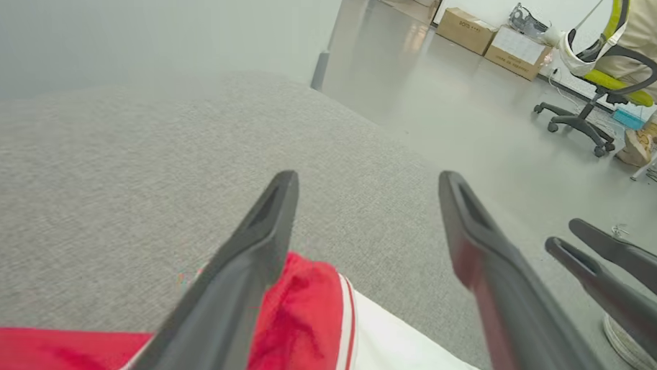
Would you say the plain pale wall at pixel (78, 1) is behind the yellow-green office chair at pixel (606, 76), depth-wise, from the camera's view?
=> no
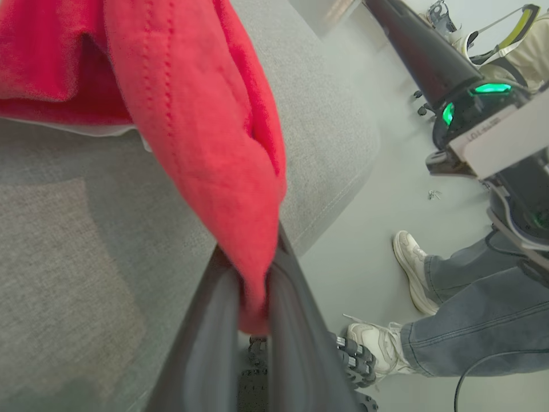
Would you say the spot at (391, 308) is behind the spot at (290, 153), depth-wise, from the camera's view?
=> yes
